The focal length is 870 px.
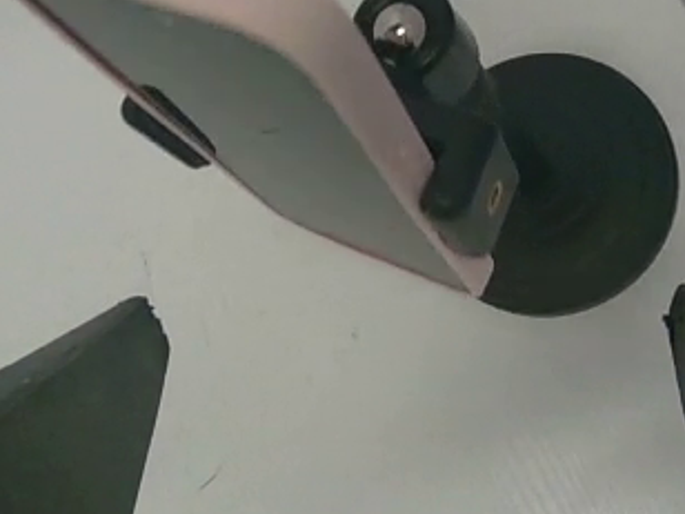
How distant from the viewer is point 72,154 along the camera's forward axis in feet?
1.554

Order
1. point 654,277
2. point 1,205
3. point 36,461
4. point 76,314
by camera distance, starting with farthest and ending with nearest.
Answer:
point 1,205 → point 76,314 → point 654,277 → point 36,461

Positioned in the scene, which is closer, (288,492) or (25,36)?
(288,492)

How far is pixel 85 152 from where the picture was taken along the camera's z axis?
18.52 inches

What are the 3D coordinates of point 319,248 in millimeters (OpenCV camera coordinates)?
(-10, -5, 403)

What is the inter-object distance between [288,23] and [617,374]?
25.2 centimetres

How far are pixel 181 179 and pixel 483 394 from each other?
18.8 centimetres

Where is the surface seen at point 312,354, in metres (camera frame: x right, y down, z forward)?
(-0.013, 0.043, 0.397)

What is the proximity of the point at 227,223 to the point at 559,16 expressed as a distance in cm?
18.4

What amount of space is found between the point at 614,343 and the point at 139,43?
24.4cm

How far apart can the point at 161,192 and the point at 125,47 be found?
0.282 meters

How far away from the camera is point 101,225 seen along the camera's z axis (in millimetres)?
458

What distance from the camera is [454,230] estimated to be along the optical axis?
195 millimetres

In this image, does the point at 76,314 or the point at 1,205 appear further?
the point at 1,205

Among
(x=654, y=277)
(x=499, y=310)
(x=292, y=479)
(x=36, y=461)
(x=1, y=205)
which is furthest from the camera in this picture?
(x=1, y=205)

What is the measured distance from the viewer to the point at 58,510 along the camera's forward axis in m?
0.111

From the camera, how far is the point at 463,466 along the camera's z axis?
0.360m

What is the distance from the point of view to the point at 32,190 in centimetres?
48.1

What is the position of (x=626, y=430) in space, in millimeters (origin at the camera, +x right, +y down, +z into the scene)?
(111, 68, 335)

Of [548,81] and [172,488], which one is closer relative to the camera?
[548,81]

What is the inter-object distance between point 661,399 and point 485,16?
185 mm

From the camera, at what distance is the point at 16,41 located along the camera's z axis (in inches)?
19.87

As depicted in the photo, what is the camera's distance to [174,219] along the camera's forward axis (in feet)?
1.443
